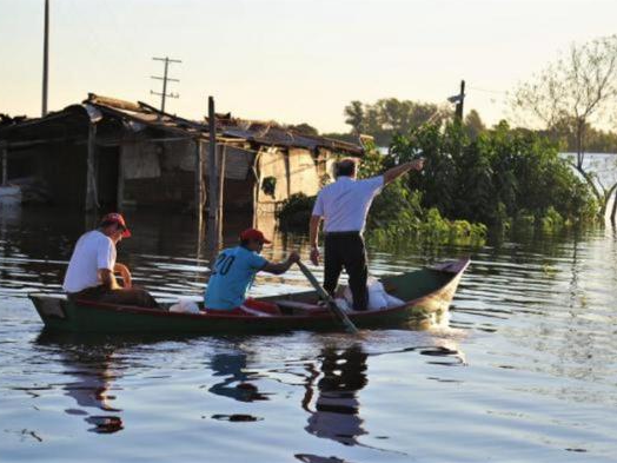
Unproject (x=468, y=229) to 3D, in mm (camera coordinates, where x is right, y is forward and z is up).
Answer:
(4944, 35011, 73)

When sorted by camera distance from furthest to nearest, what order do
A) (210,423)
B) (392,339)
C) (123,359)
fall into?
(392,339)
(123,359)
(210,423)

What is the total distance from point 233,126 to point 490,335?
2536 centimetres

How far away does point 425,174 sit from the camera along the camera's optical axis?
39.8 m

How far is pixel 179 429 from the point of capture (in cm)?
817

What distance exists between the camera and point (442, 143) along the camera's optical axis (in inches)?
1584

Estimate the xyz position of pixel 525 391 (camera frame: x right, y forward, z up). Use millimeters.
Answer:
(1943, 10111, -1433)

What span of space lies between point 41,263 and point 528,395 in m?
12.3

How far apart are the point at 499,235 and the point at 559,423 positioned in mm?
27000

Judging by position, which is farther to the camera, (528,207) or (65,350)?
(528,207)

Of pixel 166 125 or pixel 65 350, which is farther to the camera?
pixel 166 125

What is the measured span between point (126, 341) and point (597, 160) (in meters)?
45.1

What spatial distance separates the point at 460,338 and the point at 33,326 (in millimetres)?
4854

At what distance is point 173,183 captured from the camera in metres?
37.0

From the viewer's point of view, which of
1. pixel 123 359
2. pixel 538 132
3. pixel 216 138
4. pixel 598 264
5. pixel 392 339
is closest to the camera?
pixel 123 359

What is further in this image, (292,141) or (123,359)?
(292,141)

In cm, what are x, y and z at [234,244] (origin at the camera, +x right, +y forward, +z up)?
(-170, 2602, -30)

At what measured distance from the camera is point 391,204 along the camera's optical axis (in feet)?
109

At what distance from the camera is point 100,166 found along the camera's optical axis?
39845mm

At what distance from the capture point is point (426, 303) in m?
14.3

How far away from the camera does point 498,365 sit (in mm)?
11416

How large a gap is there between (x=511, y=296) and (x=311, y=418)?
9.84m

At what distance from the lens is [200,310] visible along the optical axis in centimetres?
1309
